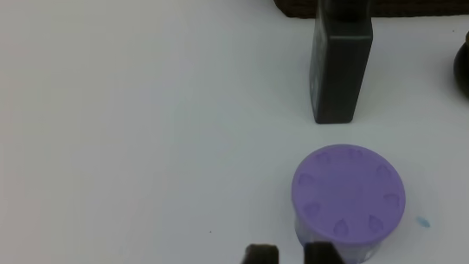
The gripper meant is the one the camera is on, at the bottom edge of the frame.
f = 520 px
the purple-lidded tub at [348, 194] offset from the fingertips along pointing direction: 0.22 meters.
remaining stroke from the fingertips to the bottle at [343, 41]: 0.27 meters.
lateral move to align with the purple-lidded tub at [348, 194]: 0.05 meters to the right.
